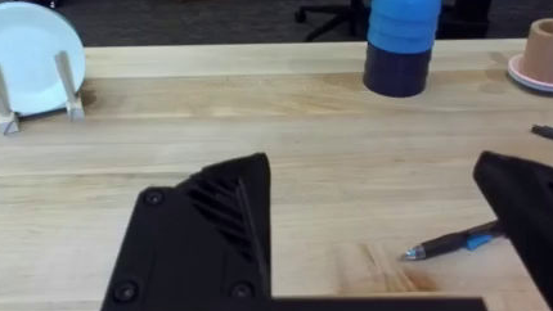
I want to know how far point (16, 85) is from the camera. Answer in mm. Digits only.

488

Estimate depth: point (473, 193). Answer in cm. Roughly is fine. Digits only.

42

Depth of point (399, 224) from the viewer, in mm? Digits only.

393

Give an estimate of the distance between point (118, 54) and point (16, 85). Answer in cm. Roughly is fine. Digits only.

17

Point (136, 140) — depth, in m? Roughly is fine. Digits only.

0.48

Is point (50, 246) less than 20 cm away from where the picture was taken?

No.

